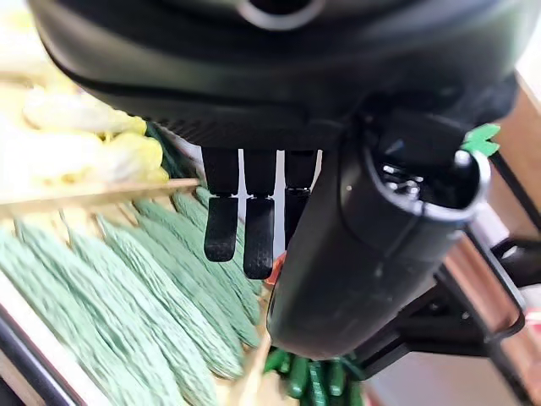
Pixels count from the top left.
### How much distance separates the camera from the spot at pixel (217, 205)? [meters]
0.144

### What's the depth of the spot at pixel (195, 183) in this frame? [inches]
26.8

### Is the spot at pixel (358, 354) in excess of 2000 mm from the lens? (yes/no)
no

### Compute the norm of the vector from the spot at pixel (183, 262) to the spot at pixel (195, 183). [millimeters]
279

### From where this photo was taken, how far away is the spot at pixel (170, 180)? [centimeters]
58.0

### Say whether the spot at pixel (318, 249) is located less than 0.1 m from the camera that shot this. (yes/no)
yes

